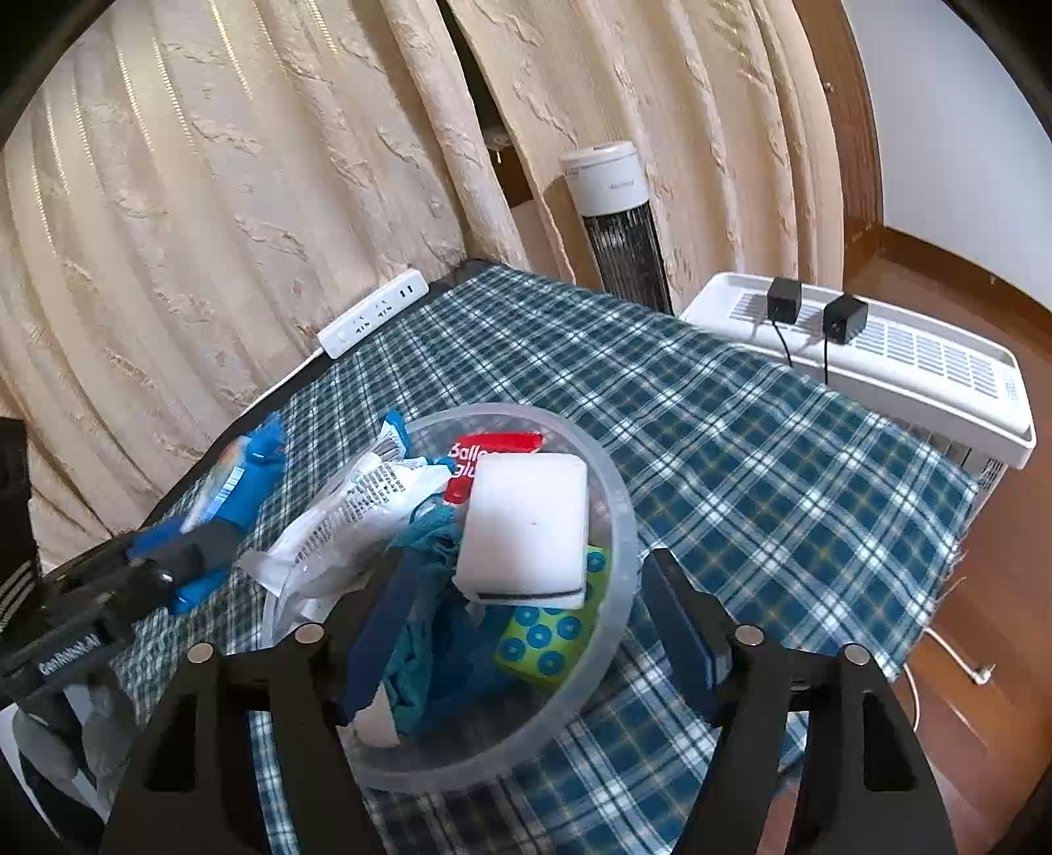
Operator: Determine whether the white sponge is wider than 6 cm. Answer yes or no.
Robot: No
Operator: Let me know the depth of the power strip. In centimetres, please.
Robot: Approx. 57.4 cm
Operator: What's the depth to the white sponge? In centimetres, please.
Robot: Approx. 14.0 cm
